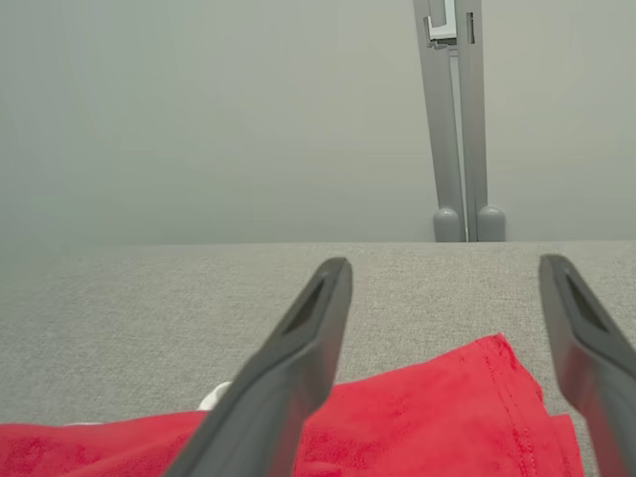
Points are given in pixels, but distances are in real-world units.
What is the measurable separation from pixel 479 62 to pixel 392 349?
40.8 cm

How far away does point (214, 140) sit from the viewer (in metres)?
0.736

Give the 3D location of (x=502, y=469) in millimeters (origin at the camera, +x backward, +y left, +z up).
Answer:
(-187, -76, -98)

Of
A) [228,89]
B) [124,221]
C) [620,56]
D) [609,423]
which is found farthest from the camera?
[124,221]

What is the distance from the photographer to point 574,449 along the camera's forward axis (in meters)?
0.192

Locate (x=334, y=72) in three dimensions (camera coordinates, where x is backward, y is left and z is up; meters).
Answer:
(-0.615, -0.023, 0.214)

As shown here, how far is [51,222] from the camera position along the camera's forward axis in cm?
95.1

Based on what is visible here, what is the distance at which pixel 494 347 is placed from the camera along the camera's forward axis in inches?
10.14

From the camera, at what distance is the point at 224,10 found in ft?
2.035

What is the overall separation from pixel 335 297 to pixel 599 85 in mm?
558

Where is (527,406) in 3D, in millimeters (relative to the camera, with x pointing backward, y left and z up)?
(-211, -99, -81)

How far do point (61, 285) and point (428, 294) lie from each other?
0.326 meters

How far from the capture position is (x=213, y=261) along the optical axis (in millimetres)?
454

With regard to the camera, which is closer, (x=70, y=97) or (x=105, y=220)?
(x=70, y=97)

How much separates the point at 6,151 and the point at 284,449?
0.960m

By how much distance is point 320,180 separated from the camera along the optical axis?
0.714 m

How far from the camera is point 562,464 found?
0.184 m

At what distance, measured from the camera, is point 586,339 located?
0.245ft

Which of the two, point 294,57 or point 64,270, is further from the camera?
point 294,57

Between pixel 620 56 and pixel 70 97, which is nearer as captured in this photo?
pixel 620 56

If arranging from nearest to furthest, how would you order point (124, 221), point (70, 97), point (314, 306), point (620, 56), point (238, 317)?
point (314, 306) < point (238, 317) < point (620, 56) < point (70, 97) < point (124, 221)

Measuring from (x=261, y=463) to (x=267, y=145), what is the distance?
0.663m

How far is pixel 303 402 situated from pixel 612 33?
572 mm
